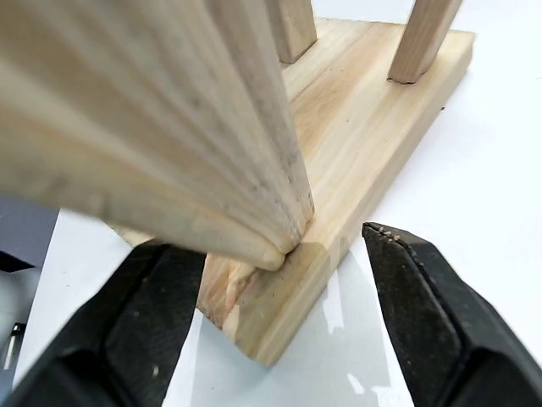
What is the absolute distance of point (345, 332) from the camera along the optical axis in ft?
0.391

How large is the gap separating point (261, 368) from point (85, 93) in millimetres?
123

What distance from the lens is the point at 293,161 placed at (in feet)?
0.267

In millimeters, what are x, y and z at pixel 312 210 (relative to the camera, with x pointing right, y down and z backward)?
(18, -3, -121)

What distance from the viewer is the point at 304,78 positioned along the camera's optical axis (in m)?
0.189

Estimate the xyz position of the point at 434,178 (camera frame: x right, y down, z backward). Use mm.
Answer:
(92, -22, -149)

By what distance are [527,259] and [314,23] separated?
213 millimetres

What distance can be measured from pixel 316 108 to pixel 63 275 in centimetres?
20.9

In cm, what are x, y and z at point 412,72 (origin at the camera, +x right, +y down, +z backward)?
(7.9, -8.3, -14.9)

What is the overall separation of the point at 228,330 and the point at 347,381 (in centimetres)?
5.6

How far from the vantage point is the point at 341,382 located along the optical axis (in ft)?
0.364

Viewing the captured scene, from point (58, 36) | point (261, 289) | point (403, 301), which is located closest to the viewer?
point (58, 36)

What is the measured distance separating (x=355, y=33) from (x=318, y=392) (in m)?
0.241

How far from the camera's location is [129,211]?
0.151 ft

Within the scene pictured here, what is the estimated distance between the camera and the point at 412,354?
0.214 ft

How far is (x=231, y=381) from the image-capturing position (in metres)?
0.120

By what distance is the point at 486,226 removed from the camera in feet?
0.421

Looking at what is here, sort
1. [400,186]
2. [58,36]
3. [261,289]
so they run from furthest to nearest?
[400,186] → [261,289] → [58,36]

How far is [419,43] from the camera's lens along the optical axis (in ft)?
0.456

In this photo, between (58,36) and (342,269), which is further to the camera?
(342,269)

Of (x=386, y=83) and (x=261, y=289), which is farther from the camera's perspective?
(x=386, y=83)

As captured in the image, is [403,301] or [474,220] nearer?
[403,301]

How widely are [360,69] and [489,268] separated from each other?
0.143 meters
